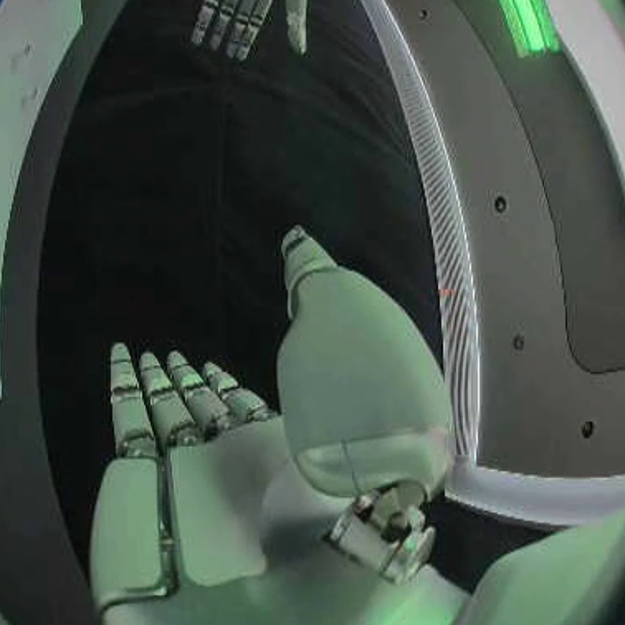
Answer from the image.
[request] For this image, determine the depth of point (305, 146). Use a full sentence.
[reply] In this image, the depth of point (305, 146) is roughly 657 mm.
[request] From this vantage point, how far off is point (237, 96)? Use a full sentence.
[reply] The estimated depth of point (237, 96) from the camera is 526 mm.
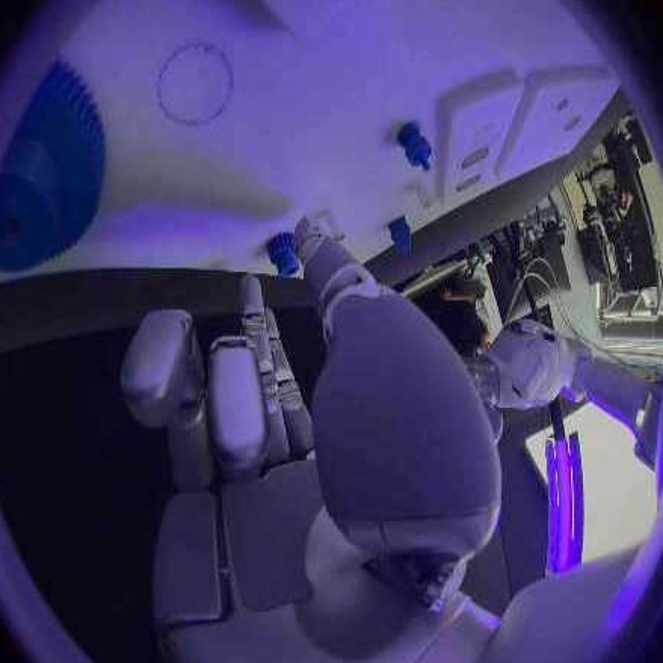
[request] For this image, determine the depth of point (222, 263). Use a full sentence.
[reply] In this image, the depth of point (222, 263) is roughly 134 mm.
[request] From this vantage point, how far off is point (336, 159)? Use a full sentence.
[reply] The estimated depth of point (336, 159) from the camera is 95 mm.
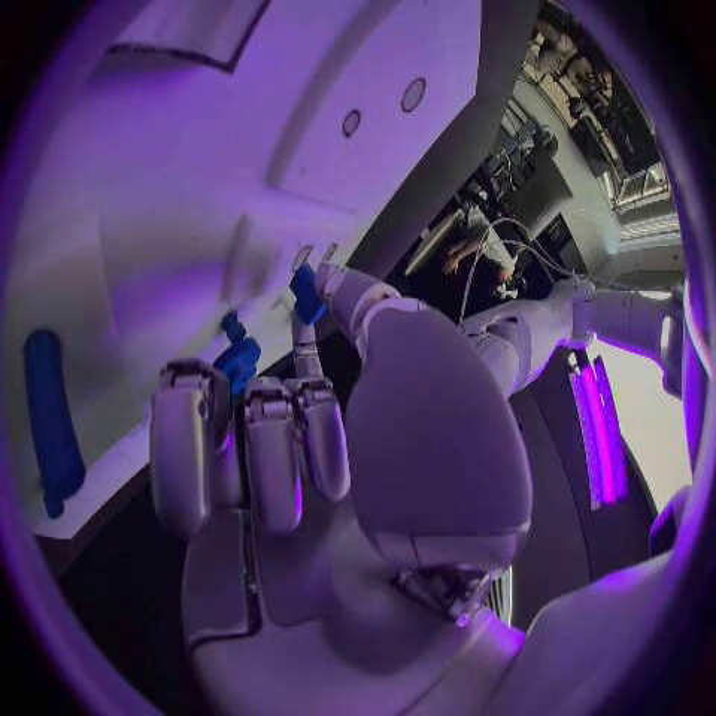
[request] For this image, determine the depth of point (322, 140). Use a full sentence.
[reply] In this image, the depth of point (322, 140) is roughly 76 mm.
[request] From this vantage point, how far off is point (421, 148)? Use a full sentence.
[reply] The estimated depth of point (421, 148) from the camera is 143 mm.
